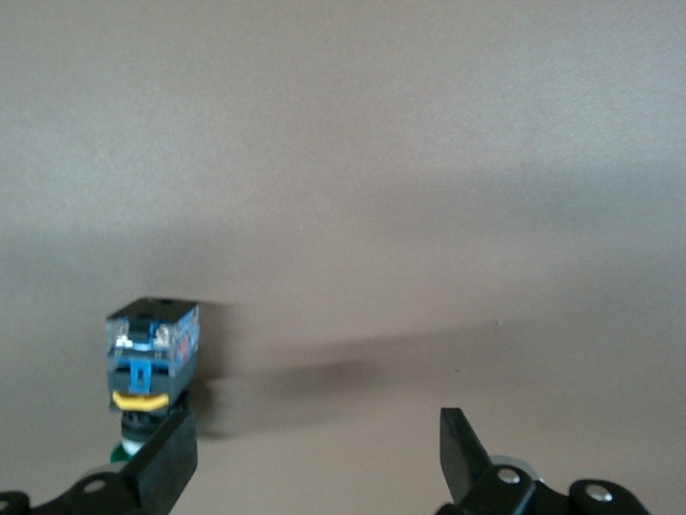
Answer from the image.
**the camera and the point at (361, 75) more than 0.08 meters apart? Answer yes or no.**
yes

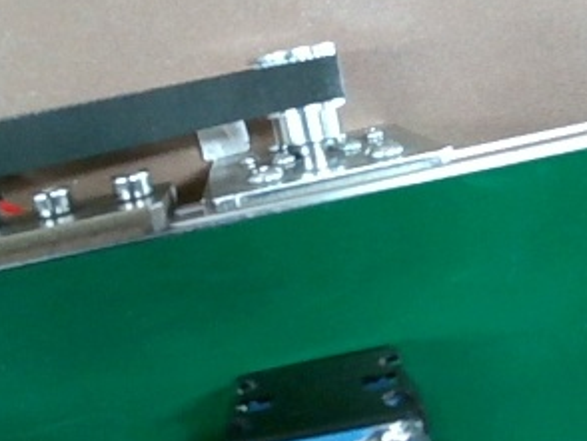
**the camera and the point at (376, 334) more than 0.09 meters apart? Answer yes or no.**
yes

